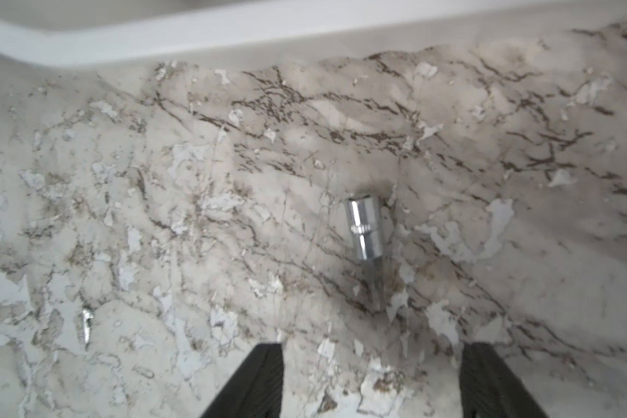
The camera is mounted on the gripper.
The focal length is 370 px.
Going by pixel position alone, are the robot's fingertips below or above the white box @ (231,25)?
Below.

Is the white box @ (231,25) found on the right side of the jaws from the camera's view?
Nope.

